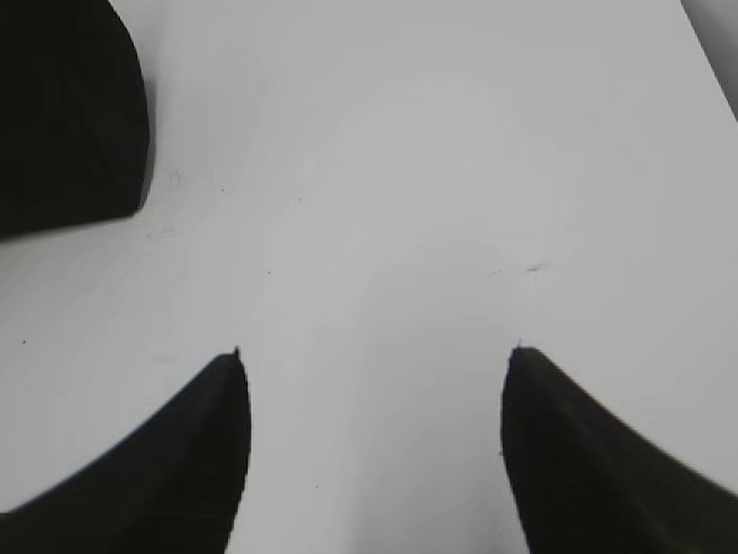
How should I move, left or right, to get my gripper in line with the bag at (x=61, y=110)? left
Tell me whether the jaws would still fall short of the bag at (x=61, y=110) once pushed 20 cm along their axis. yes
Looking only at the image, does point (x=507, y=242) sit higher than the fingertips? yes
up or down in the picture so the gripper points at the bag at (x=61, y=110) up
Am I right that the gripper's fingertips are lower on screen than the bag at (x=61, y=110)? yes
